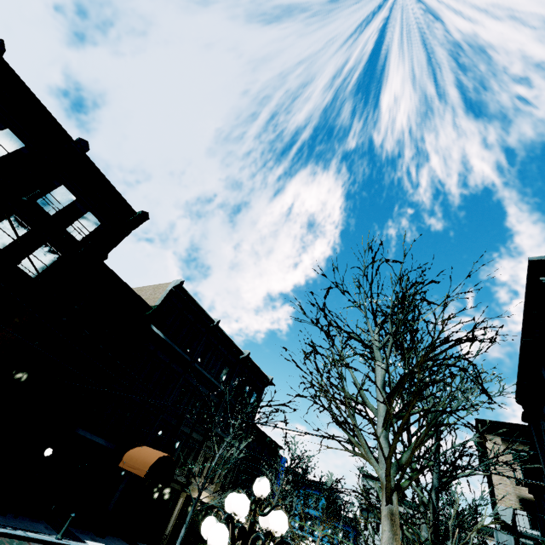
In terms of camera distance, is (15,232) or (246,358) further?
(246,358)

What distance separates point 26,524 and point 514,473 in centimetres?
2730

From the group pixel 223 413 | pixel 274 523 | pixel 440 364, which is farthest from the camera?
pixel 223 413

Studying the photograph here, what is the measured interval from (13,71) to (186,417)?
23.2m

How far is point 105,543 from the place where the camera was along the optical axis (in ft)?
45.8

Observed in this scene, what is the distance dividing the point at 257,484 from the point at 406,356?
133 inches

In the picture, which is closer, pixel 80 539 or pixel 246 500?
pixel 246 500

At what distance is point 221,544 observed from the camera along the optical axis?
305 cm

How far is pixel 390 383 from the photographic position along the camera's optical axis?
525 centimetres

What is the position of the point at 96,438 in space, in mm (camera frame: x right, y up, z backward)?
(-9942, -9364, -15406)

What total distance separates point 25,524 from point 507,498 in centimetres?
2699

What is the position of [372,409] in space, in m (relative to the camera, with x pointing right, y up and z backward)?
(2.07, -2.83, -5.64)

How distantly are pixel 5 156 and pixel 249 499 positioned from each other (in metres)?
18.3

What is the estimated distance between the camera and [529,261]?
658cm

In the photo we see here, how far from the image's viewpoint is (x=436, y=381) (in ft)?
14.6

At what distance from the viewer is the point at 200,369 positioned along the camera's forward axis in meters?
22.2

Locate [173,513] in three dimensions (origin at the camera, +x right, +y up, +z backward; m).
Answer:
(-6.76, -16.46, -18.58)

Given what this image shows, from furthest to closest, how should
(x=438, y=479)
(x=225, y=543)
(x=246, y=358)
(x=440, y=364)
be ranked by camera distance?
1. (x=246, y=358)
2. (x=438, y=479)
3. (x=440, y=364)
4. (x=225, y=543)

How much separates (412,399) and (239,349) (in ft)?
74.5

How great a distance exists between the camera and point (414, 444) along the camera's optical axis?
4.43 m

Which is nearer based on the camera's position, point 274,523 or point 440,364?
point 274,523

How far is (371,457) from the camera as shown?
4758 millimetres

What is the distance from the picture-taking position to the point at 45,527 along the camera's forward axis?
12531 mm
